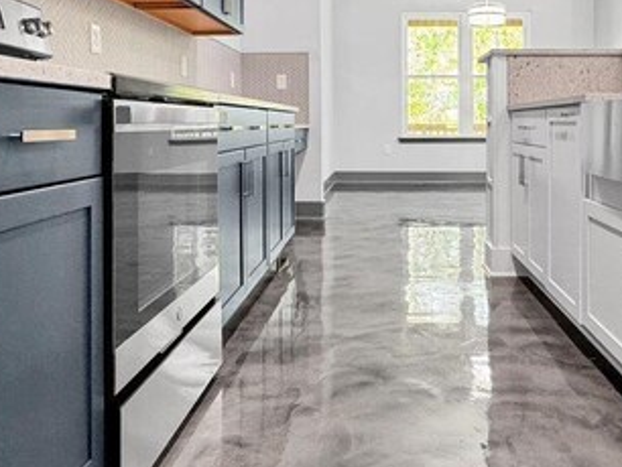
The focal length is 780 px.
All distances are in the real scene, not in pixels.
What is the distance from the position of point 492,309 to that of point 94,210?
246 cm

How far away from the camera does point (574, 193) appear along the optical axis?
2894 mm

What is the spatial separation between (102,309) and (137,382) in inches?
10.8

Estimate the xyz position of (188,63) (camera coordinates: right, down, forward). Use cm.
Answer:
(-72, -100, 470)

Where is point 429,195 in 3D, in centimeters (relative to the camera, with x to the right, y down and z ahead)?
(153, -48, 997)

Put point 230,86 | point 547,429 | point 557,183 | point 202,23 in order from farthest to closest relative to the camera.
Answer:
point 230,86 > point 202,23 > point 557,183 > point 547,429

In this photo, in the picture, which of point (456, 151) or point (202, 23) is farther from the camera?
point (456, 151)

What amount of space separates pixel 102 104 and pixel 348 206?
24.0 feet

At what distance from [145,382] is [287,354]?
118 cm

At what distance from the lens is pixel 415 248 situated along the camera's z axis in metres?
5.63

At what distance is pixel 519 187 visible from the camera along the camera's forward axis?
4139 mm

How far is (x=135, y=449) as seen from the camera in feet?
5.84

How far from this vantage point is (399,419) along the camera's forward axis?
2279 millimetres

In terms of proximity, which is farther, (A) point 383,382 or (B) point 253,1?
(B) point 253,1

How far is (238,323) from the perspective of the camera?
3.51 meters

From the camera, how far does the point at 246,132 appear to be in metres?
3.61

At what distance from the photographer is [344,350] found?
9.96 feet

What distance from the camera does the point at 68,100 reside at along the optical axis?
1.47m

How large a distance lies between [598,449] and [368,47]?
963 centimetres

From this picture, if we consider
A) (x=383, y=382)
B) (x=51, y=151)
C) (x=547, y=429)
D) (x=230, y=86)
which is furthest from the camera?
(x=230, y=86)

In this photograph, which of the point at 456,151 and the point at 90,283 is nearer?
the point at 90,283

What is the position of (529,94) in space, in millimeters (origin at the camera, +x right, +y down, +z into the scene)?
(1250, -794, 4413)

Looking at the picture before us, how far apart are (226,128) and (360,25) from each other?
27.5 feet
